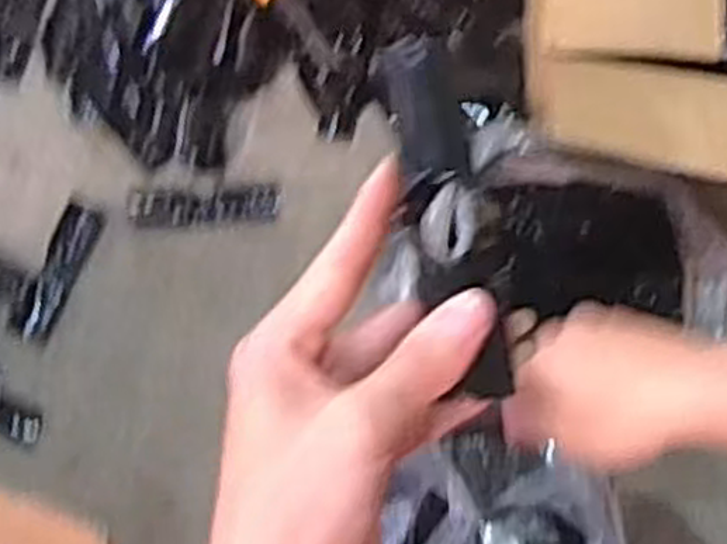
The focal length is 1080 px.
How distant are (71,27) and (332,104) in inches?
9.70

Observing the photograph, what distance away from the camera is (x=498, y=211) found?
33.65 inches

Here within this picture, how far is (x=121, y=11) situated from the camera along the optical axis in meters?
0.984

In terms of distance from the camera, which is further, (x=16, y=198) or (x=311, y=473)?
(x=16, y=198)

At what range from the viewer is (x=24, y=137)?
0.979 metres

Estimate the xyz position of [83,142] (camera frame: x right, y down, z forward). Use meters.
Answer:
(-0.243, -0.113, 0.964)

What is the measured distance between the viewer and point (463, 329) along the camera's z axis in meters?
0.366

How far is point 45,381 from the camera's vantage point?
2.991 feet

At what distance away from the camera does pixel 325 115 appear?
961 mm

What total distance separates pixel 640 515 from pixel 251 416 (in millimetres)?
561

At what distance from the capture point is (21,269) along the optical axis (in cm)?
93.0

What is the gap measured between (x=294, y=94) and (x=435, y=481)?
38.4cm

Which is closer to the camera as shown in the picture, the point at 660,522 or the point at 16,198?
the point at 660,522

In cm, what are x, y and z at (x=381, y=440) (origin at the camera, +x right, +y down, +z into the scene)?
(0.6, 5.5, 34.9)

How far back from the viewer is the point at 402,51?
96.0 cm

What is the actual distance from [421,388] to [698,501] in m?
0.565

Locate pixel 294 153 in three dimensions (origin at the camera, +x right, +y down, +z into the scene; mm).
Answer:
(-60, -104, 958)

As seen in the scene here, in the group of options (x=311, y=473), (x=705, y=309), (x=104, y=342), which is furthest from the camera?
(x=104, y=342)

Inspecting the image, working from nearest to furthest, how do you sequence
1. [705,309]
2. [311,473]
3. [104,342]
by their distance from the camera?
1. [311,473]
2. [705,309]
3. [104,342]

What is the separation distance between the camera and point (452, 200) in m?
0.816

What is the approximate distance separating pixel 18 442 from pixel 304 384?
585 millimetres

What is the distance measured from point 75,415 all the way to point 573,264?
42.3 centimetres

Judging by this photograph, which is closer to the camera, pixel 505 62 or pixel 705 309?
pixel 705 309
